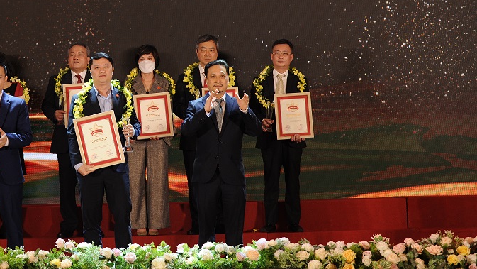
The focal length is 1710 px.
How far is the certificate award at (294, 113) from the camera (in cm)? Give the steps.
Opposite edges: (294, 93), (294, 140)
True size ≈ 41.5 cm
Size in pixels = 140 − 93 = 47 px
Depth = focal length × true size / size in pixels = 1710 × 41.5 / 47 = 1509.9 cm
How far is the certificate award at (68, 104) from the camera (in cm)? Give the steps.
Opposite edges: (82, 83), (65, 128)
True size ≈ 41.8 cm
Size in pixels = √((82 − 65)² + (128 − 83)²) = 48 px
Depth = focal length × true size / size in pixels = 1710 × 41.8 / 48 = 1489.1 cm
